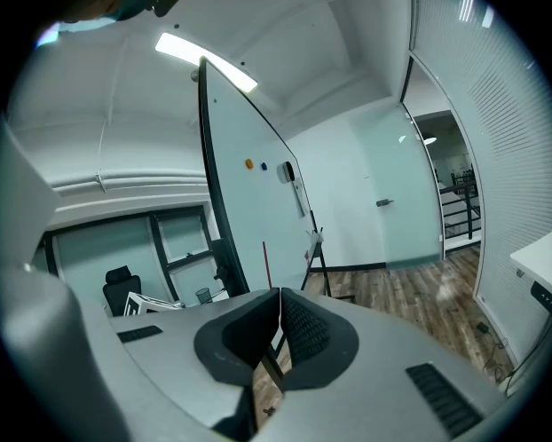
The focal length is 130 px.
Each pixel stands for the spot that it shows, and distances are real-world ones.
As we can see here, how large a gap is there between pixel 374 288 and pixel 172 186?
323.3 centimetres

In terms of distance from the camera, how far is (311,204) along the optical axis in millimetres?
2251

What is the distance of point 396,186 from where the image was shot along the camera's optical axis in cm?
141.4

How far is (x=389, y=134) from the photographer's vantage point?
1315 mm

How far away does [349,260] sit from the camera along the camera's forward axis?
1.990m

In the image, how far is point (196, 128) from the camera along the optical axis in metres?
2.088

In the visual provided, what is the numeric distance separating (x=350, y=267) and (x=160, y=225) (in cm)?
321.7

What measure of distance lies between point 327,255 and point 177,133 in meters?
3.422

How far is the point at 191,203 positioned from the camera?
211.3cm

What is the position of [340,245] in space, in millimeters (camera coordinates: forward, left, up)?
(2048, -1056, -401)

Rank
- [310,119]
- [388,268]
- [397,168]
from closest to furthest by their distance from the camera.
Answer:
1. [397,168]
2. [388,268]
3. [310,119]

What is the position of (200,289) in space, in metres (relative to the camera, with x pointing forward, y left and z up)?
(2.054, 1.354, -1.215)

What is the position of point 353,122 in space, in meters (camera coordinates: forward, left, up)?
(1.567, -1.151, 1.493)

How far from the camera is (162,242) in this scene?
1.790 meters

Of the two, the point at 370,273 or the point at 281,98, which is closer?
the point at 370,273

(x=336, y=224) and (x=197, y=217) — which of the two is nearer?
(x=336, y=224)

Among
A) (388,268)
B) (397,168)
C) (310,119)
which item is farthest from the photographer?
(310,119)

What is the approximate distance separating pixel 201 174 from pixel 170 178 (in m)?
0.427

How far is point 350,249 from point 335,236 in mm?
338

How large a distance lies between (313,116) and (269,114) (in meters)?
1.050

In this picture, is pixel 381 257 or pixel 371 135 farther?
pixel 381 257

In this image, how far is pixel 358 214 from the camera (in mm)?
1808

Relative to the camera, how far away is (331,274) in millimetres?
2111
